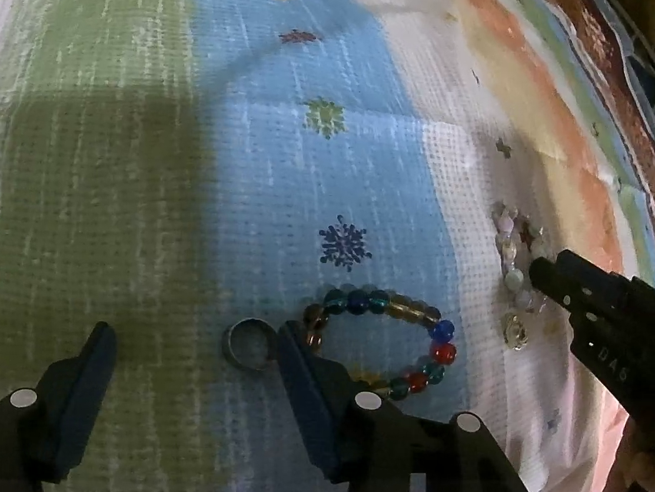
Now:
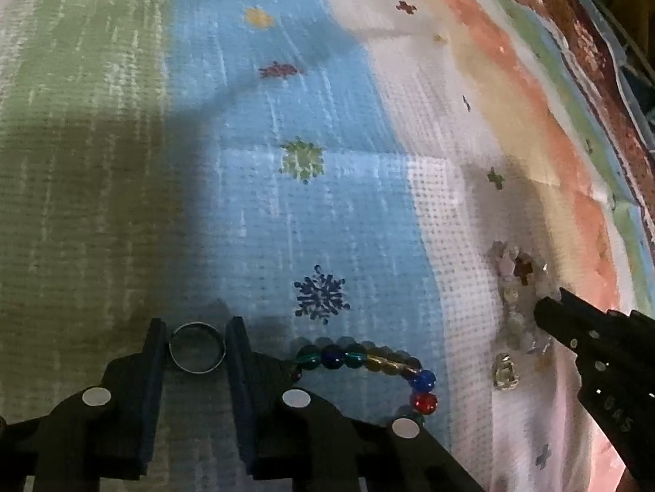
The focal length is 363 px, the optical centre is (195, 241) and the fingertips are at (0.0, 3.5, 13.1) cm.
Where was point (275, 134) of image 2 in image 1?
[298, 93]
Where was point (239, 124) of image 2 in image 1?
[264, 83]
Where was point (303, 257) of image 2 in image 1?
[328, 208]
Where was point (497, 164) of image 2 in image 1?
[505, 135]
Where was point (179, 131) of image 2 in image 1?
[206, 88]
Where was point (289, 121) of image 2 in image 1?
[311, 82]
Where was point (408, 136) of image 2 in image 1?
[422, 103]
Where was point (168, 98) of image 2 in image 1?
[194, 59]
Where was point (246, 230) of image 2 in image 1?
[274, 179]
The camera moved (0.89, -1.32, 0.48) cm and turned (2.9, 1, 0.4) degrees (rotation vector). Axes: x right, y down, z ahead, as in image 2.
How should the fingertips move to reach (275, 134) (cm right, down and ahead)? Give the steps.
Match in image 1: (298, 93)
Lens distortion: too large to triangulate
Estimated depth ≈ 15.3 cm
Right of the camera ≈ 3.6 cm
Down from the camera ≈ -4.7 cm
From the fingertips = (right, down, depth) - fingertips = (3.6, -4.7, 15.3) - (0.0, 3.5, 13.1) = (3.6, -8.2, 2.2) cm
Between the fingers? no
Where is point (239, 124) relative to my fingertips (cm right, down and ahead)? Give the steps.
Match in image 1: (264, 83)
Lens distortion: too large to triangulate
Estimated depth ≈ 15.4 cm
Right of the camera ≈ 1.9 cm
Down from the camera ≈ -5.2 cm
From the fingertips = (right, down, depth) - fingertips = (1.9, -5.2, 15.4) - (0.0, 3.5, 13.1) = (1.9, -8.7, 2.3) cm
Between the fingers? no
